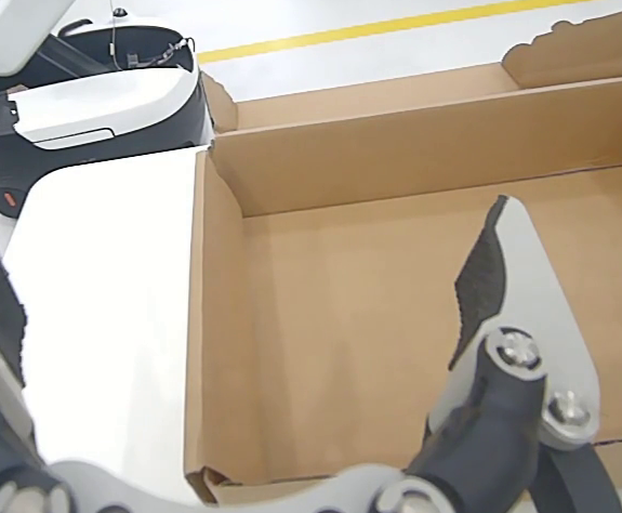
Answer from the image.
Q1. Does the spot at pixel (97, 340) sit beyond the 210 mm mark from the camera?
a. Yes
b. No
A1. a. Yes

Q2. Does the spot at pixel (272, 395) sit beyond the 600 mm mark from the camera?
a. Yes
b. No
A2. b. No

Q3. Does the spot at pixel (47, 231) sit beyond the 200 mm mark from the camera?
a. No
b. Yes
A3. b. Yes

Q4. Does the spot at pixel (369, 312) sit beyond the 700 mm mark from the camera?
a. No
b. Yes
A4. a. No

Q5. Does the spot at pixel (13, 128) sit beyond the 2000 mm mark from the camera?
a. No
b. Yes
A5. a. No

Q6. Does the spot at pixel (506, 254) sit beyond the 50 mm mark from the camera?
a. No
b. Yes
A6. b. Yes

